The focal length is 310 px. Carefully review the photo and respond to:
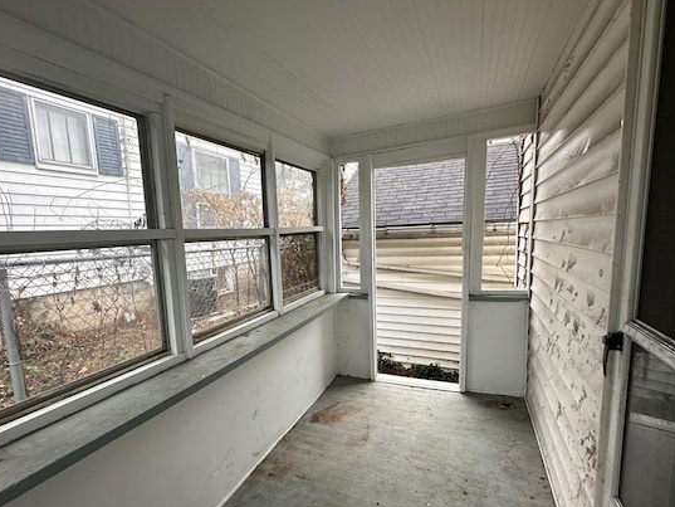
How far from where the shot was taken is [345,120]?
268 centimetres

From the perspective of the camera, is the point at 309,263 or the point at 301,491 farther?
the point at 309,263

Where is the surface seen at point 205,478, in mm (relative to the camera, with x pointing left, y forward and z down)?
(723, 1615, 1231)

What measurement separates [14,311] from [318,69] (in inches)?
69.9

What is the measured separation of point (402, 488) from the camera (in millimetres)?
1810

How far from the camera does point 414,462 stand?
2025 mm

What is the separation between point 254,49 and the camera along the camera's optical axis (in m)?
1.59

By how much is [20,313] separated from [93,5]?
1.17 meters

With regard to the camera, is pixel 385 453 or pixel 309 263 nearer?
pixel 385 453

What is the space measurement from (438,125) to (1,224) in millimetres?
2854

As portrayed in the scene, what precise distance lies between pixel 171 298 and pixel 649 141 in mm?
1905

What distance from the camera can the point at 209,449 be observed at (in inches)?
64.9

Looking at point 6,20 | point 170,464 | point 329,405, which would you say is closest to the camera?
point 6,20

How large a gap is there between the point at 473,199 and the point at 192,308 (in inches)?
91.9

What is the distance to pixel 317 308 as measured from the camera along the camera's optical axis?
2633mm

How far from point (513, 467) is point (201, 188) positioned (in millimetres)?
2582

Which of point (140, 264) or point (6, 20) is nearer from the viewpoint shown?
point (6, 20)

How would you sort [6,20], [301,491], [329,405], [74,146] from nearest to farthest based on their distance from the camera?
1. [6,20]
2. [74,146]
3. [301,491]
4. [329,405]

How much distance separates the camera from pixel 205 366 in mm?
1529

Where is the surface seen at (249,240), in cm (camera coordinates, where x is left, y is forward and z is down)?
(62, 218, -8)

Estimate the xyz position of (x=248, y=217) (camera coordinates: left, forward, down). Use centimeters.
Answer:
(63, 216, -24)

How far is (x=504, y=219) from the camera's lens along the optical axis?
9.32ft

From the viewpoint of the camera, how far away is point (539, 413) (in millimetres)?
2187
